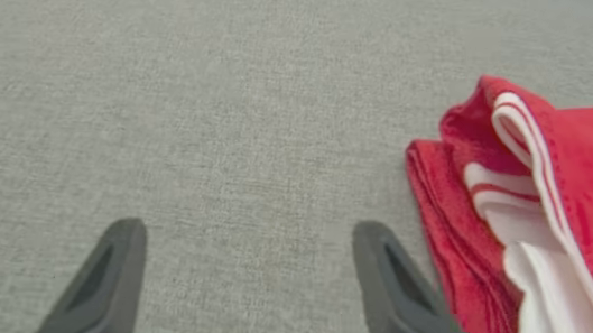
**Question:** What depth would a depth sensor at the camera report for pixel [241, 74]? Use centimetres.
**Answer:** 26.2

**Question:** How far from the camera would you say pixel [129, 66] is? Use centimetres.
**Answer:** 25.9

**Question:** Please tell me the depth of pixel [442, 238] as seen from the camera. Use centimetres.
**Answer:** 18.4

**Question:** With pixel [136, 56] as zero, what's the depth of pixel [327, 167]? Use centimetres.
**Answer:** -5.5

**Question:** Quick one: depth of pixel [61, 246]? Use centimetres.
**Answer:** 17.0

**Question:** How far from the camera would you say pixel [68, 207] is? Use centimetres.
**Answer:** 18.4

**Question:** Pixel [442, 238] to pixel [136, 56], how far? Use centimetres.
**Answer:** 17.0

